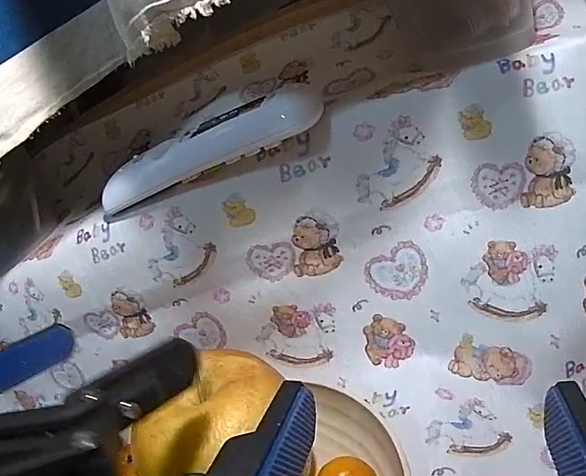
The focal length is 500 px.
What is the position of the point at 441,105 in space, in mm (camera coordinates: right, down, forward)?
(72, -67, 233)

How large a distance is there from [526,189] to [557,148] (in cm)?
2.8

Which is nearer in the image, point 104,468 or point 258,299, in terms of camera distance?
point 104,468

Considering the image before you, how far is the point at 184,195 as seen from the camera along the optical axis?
269 millimetres

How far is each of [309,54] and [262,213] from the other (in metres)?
0.14

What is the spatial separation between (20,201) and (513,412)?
1.195 ft

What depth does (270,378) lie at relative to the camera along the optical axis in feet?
0.70

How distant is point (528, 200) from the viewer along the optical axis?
0.23 meters

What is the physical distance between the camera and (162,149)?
0.26m

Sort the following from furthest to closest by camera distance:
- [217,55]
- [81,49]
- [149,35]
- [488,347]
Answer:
[217,55] → [81,49] → [488,347] → [149,35]

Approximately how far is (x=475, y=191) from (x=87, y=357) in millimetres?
287

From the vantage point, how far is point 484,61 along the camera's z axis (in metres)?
0.23

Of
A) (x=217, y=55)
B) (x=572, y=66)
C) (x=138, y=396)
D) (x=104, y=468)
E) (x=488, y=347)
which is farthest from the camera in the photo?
(x=217, y=55)

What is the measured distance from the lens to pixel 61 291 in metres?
0.31

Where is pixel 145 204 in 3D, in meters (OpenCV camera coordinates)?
(-0.086, -0.020, 0.276)

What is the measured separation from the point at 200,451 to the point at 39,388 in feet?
0.82

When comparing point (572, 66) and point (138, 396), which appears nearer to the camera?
point (138, 396)

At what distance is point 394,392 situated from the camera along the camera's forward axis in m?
0.26

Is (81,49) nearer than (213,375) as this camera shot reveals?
No

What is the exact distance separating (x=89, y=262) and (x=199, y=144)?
0.11 metres

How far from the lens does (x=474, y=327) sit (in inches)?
10.09

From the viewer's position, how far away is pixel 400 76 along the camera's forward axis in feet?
0.89

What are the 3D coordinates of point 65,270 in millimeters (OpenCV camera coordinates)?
(-152, 19, 300)
